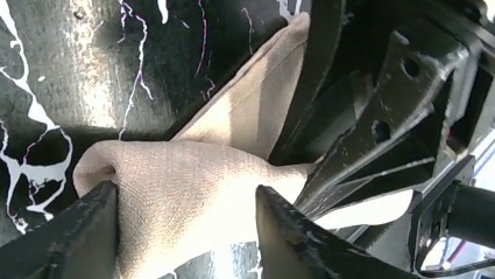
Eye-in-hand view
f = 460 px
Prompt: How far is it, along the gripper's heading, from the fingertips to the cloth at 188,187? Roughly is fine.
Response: about 16 millimetres

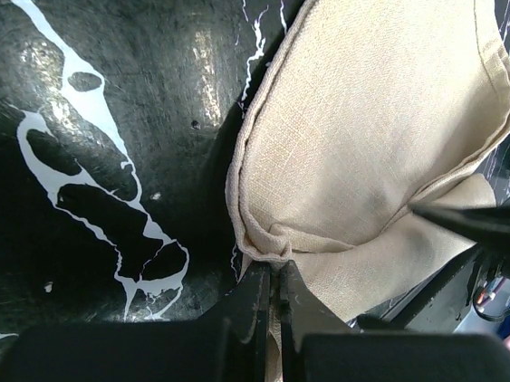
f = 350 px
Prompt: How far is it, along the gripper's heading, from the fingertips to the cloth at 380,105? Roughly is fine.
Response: about 78 millimetres

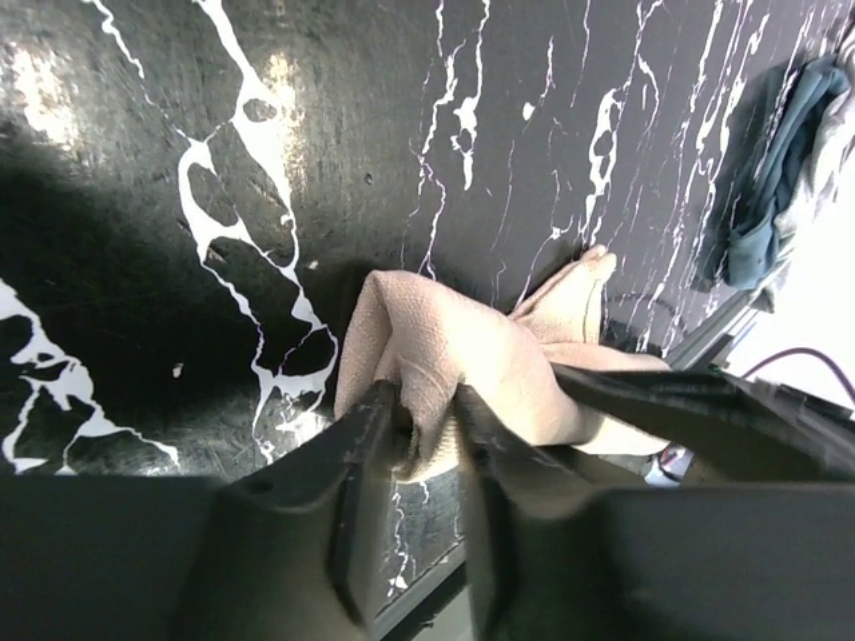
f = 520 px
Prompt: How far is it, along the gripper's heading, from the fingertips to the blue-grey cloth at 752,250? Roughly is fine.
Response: about 250 millimetres

